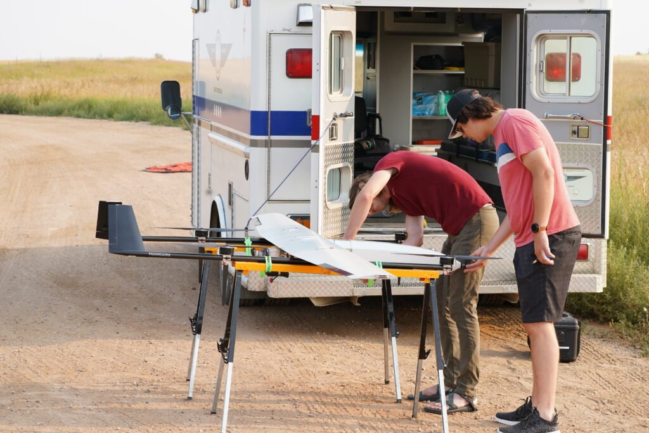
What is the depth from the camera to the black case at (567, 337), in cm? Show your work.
Edges: (566, 311), (566, 362)
Actual size across the line of sight ≈ 34.7 cm
Apparent size = 362 − 311 = 51 px
Focal length ≈ 1880 px
Depth = focal length × actual size ÷ apparent size = 1880 × 34.7 ÷ 51 = 1279.1 cm
